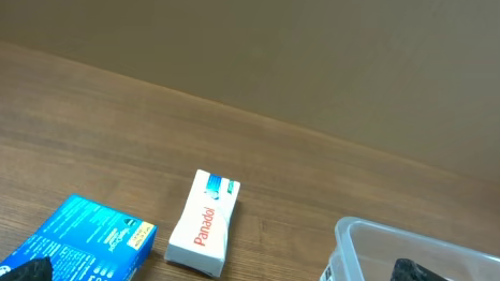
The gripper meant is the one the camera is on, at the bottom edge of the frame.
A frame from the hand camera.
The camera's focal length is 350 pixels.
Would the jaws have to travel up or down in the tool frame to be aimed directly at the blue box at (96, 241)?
Down.
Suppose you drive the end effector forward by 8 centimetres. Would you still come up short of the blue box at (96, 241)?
Yes.
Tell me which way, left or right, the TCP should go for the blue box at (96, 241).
Left.
